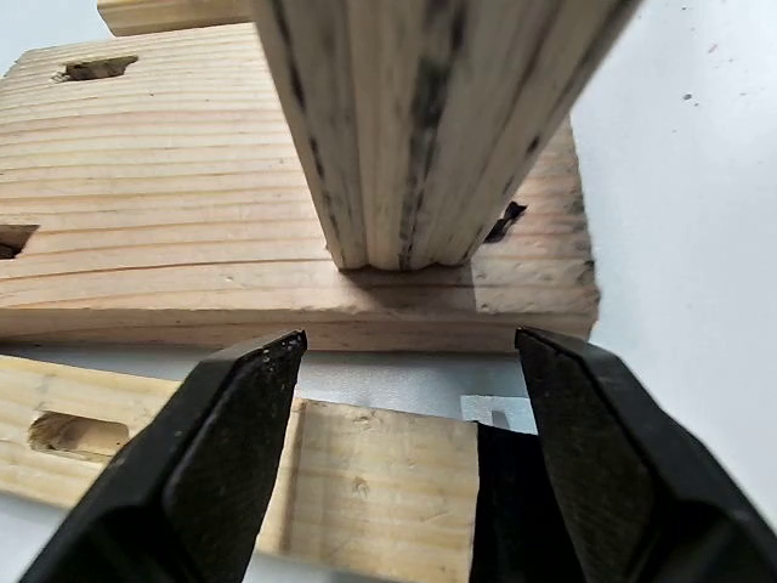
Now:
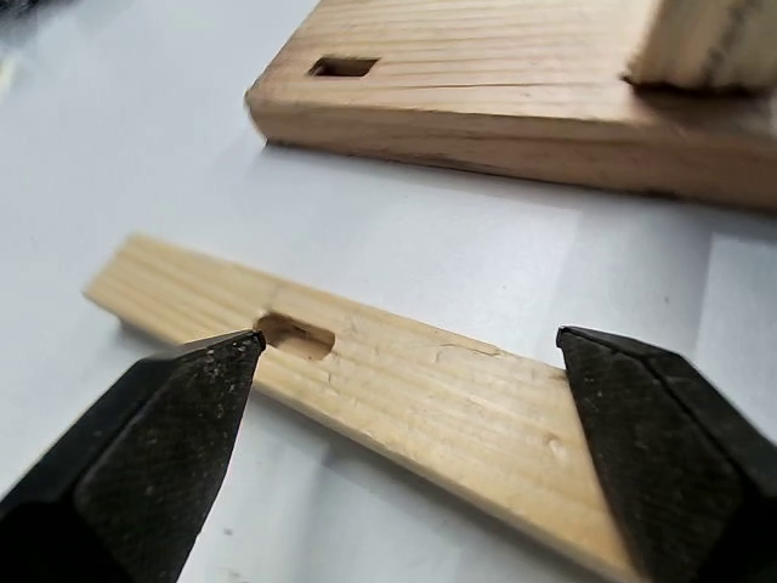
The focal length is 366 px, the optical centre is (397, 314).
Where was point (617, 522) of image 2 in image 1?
on the gripper
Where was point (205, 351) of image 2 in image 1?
on the gripper
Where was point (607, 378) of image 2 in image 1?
on the gripper
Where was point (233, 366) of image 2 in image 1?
on the gripper
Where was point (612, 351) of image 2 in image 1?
on the gripper
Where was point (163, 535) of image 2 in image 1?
on the gripper
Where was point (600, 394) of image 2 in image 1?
on the gripper
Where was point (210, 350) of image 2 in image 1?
on the gripper
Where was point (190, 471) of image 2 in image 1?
on the gripper
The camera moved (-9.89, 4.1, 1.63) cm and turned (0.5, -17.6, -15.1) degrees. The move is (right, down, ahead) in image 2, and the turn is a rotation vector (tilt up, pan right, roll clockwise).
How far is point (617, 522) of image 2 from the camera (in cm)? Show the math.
Match in image 1: it moves with the camera, so can't triangulate
Depth by eye ≈ 7.4 cm
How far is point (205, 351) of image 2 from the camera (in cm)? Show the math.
Match in image 1: it moves with the camera, so can't triangulate
Depth by eye ≈ 7.8 cm
